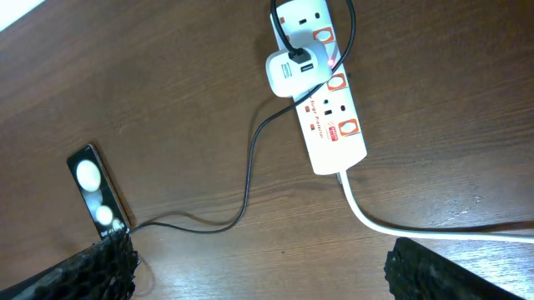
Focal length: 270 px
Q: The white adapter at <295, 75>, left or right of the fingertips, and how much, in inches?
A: right by 1.2
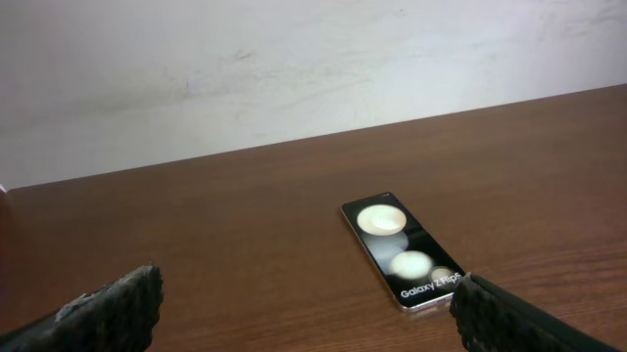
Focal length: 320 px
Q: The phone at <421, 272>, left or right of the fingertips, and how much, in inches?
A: right by 4.0
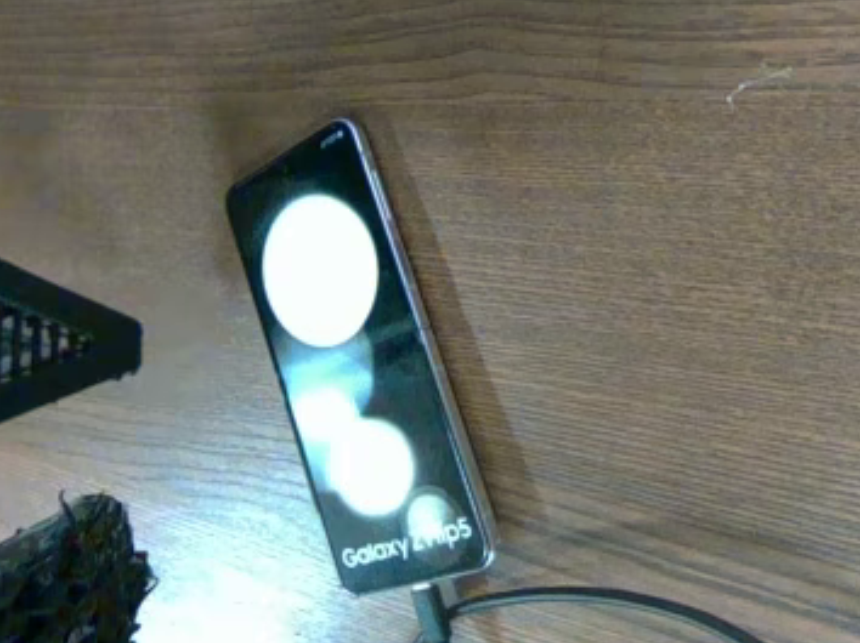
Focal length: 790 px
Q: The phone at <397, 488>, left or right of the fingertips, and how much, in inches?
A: left by 1.7
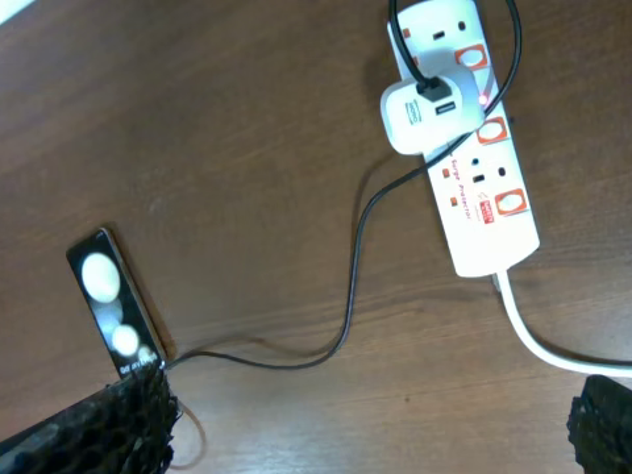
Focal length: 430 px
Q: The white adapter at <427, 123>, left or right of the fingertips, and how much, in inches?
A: right by 1.3
